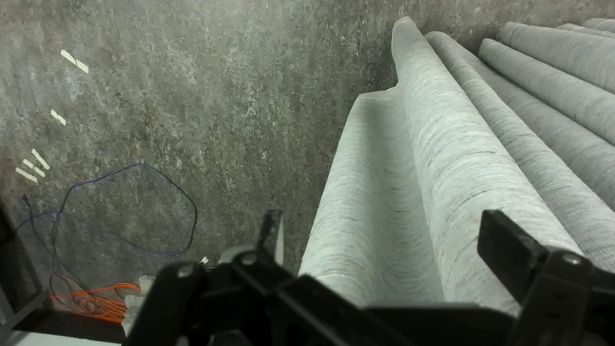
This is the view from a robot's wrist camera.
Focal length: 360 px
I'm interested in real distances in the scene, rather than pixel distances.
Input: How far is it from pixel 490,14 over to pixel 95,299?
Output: 7.6 feet
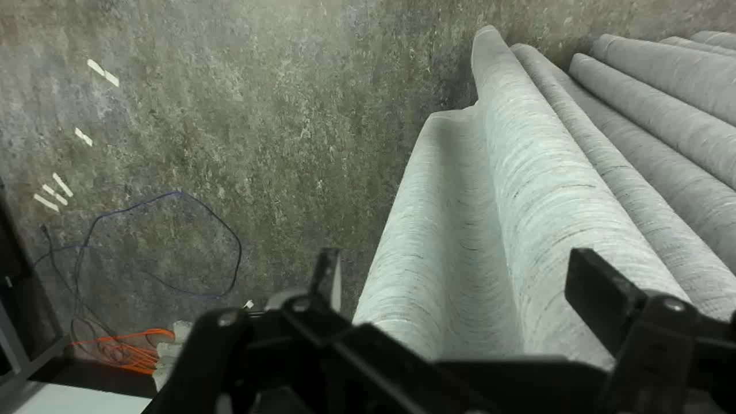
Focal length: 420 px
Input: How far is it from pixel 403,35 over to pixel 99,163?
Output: 4.2 feet
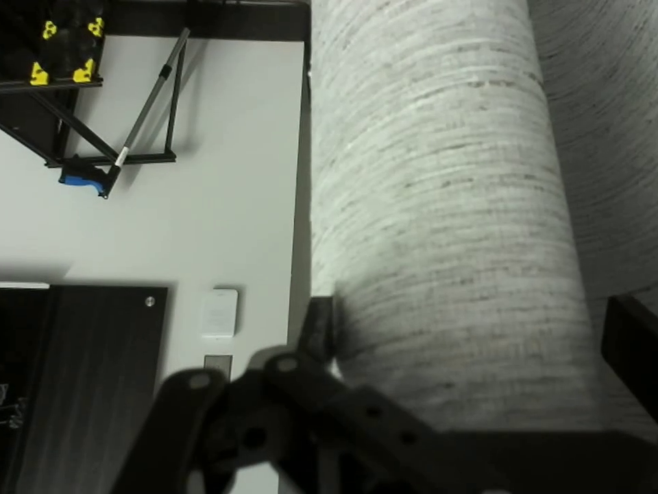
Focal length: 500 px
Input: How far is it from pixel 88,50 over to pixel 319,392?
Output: 4.8 feet
